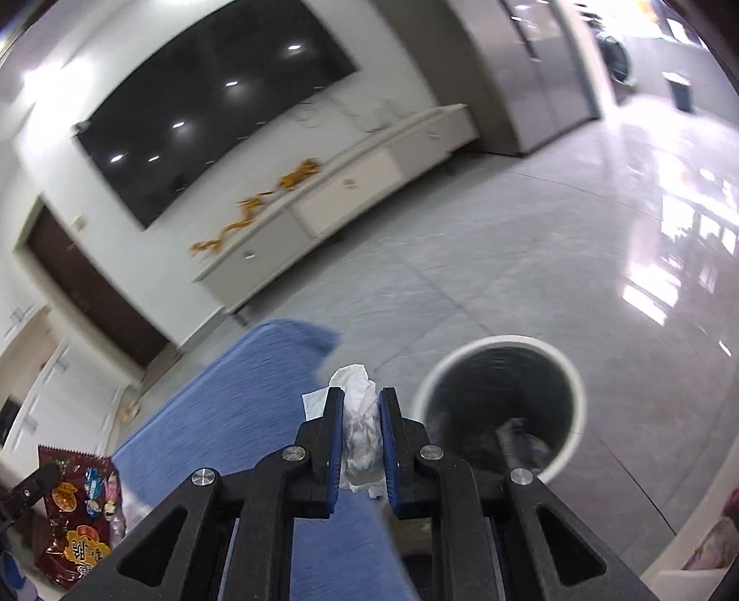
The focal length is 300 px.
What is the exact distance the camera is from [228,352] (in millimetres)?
404

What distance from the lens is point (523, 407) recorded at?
1.537 ft

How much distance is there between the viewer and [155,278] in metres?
1.512

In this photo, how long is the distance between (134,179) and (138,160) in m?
0.113

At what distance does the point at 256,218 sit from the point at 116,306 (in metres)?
1.801

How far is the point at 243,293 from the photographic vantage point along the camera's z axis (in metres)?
1.503

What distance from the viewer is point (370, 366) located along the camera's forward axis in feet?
3.014

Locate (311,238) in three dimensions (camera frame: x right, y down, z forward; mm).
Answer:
(-307, -333, 1529)

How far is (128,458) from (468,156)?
2.196 metres

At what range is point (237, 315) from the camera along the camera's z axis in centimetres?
155.4

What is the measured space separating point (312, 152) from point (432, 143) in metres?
0.693

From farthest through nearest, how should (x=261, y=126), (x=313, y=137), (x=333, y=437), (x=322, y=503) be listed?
1. (x=313, y=137)
2. (x=261, y=126)
3. (x=333, y=437)
4. (x=322, y=503)

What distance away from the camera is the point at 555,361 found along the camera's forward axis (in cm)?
36.3

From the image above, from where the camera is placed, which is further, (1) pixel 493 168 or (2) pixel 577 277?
(1) pixel 493 168

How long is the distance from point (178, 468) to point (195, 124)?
165.2 centimetres

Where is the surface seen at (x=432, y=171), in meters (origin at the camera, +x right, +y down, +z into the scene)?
(0.424, -0.874, 1.822)

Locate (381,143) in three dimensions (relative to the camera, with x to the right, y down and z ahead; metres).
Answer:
(0.069, -0.844, 1.426)

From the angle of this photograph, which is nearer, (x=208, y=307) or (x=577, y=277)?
(x=577, y=277)

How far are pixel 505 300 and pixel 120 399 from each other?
120.51 inches

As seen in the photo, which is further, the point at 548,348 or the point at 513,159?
the point at 513,159

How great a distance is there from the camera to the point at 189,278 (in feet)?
5.275

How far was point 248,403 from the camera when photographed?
297 millimetres

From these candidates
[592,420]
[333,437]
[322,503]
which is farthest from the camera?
[592,420]
